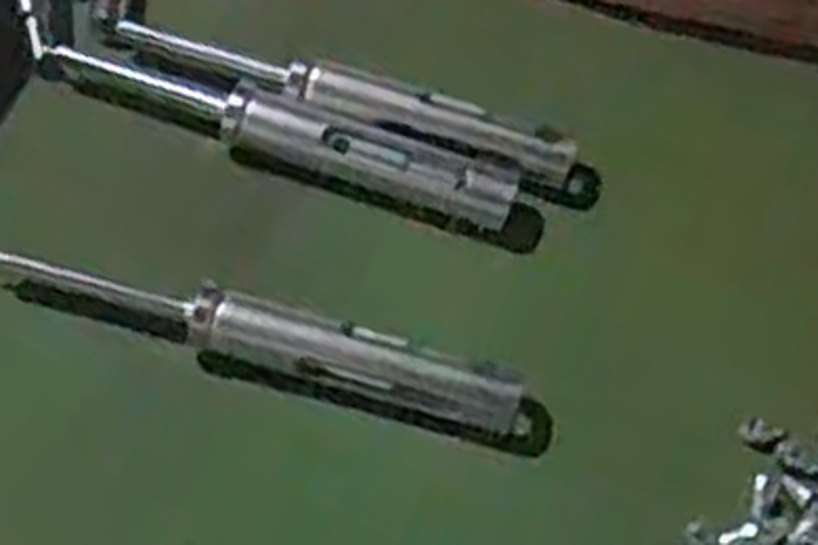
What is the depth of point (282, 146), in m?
0.388
